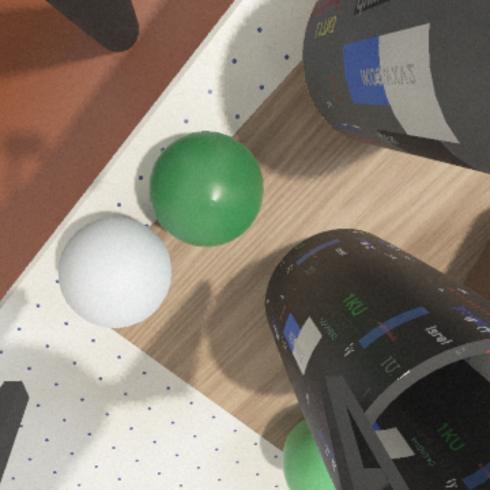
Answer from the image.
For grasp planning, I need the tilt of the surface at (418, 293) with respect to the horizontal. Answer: ~89 degrees
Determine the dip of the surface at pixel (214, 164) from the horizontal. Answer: ~36 degrees
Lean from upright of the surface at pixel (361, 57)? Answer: ~0 degrees
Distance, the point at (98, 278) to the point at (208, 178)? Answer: ~47 millimetres
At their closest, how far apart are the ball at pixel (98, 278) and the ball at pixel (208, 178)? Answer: ~4 millimetres
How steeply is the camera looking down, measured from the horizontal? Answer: ~68 degrees
